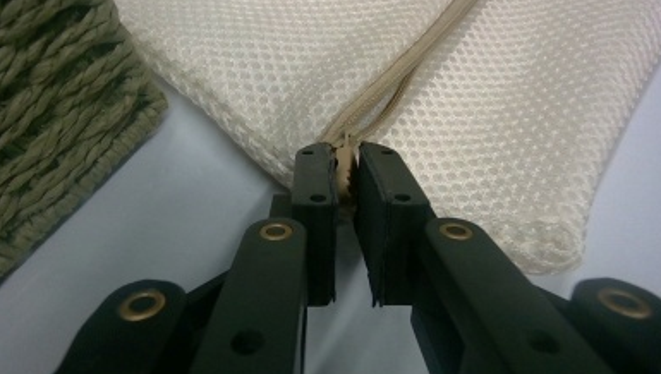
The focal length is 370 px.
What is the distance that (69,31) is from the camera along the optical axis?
0.258 feet

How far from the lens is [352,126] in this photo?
0.382ft

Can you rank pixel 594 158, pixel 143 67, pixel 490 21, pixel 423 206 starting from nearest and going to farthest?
pixel 423 206 → pixel 143 67 → pixel 594 158 → pixel 490 21

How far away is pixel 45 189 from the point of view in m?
0.093

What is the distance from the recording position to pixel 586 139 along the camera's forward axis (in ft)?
0.411

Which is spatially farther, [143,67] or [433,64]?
[433,64]

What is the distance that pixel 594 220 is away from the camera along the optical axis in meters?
0.120

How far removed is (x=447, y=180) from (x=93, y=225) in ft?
0.348

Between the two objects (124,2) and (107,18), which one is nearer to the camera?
(107,18)

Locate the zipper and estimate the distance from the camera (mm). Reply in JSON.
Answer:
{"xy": [402, 67], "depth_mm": 130}

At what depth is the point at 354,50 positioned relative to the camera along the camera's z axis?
0.135 meters

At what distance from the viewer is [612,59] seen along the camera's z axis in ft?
0.477

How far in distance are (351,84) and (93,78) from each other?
0.074 metres

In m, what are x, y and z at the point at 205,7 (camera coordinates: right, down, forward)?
(-0.048, -0.069, 0.141)

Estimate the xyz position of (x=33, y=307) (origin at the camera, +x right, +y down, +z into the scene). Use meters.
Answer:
(-0.080, 0.033, 0.096)

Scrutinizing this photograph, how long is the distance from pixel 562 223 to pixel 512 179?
0.018m

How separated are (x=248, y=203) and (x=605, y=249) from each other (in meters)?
0.112

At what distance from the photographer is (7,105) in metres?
0.077
